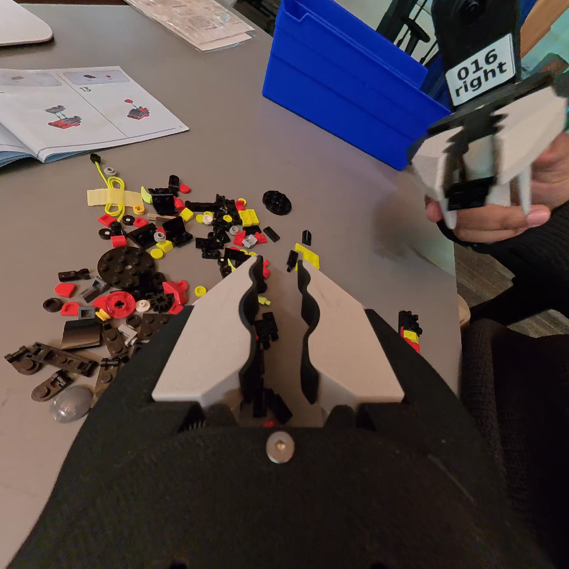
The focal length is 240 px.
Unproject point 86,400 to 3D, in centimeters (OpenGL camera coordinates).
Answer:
(-9.8, -5.8, -11.9)

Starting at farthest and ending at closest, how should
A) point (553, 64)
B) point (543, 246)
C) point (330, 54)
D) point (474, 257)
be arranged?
point (553, 64) → point (474, 257) → point (330, 54) → point (543, 246)

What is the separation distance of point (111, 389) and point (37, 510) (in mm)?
91

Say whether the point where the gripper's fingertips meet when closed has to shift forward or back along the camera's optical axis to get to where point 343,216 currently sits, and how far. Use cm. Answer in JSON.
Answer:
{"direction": "forward", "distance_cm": 13.7}

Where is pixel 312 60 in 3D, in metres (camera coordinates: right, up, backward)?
(0.037, 0.292, -0.312)

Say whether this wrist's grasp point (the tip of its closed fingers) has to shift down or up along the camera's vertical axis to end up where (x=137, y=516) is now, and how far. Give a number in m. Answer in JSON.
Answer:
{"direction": "down", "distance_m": 0.054}

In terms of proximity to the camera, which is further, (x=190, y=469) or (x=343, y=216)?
(x=343, y=216)

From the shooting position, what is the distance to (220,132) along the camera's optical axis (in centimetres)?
27.6

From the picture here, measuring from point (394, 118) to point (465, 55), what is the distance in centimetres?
18.6

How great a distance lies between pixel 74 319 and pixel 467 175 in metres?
0.290

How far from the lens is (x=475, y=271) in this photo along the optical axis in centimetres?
192.9

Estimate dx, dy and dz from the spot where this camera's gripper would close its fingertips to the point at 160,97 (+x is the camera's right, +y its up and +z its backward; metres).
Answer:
(-0.136, 0.190, -0.108)

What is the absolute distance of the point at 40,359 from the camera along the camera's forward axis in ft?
0.380

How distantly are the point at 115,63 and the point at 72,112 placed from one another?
109 millimetres

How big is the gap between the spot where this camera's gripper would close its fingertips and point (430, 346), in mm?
187

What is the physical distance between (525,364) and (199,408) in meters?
0.301

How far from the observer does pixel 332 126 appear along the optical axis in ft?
1.248

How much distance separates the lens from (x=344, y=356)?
0.075m

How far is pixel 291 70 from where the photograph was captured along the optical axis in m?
0.325

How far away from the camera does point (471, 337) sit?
0.864 ft

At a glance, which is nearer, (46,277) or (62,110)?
(46,277)

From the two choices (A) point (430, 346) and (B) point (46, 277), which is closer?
(B) point (46, 277)

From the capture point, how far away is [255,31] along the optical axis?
482 mm

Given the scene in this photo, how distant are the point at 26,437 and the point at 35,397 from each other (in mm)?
16

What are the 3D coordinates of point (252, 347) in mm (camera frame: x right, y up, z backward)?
(-11, -20, -78)

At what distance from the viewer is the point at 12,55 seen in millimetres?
210

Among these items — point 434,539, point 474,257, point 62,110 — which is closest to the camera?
point 434,539
